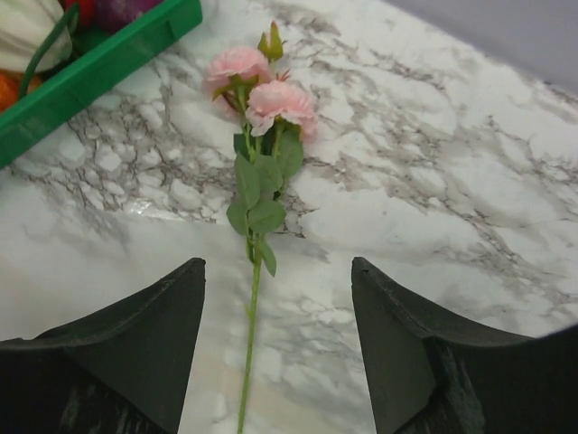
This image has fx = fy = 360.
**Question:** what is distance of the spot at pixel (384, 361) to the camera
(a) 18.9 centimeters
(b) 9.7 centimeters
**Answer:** b

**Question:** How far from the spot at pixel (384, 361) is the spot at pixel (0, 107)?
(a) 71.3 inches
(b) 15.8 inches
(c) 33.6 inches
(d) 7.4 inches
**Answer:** b

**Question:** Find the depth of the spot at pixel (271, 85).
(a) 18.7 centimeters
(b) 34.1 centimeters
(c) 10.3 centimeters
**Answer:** b

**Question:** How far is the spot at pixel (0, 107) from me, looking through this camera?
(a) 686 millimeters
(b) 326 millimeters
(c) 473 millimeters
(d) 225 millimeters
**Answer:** b

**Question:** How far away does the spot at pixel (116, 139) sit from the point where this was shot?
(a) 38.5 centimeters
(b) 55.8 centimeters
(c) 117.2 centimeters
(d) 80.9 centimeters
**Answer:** a

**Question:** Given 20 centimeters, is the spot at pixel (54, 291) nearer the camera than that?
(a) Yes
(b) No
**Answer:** b

